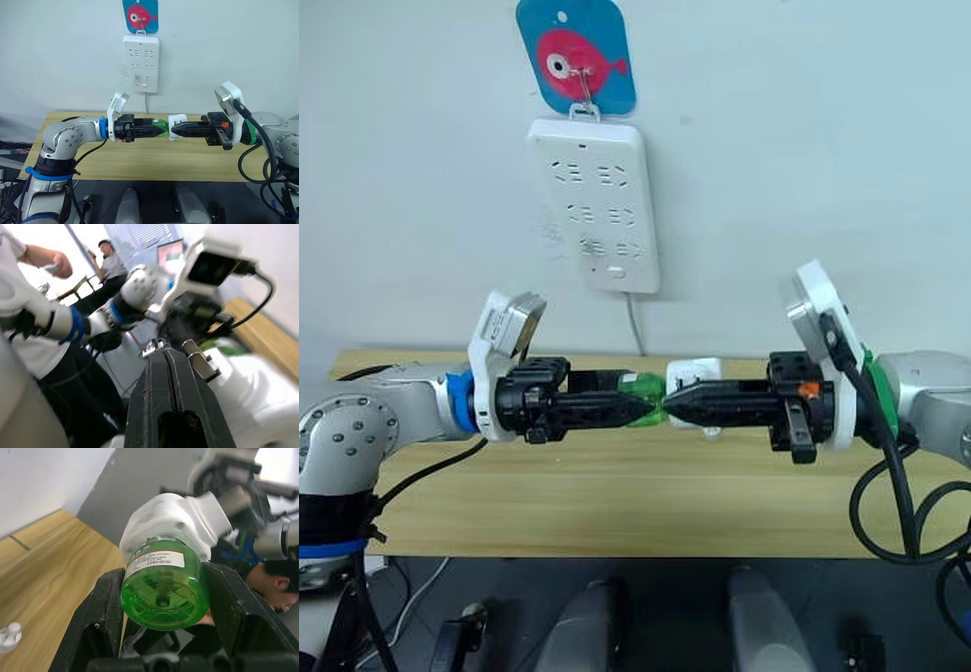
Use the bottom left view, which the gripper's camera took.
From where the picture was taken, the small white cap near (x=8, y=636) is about 23 centimeters away.
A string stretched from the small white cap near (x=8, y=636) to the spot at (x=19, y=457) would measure 24 centimeters.
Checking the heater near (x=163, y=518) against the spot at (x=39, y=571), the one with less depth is the heater near (x=163, y=518).
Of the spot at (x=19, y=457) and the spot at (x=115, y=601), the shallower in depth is the spot at (x=115, y=601).
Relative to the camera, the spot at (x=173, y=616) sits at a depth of 9 centimeters.
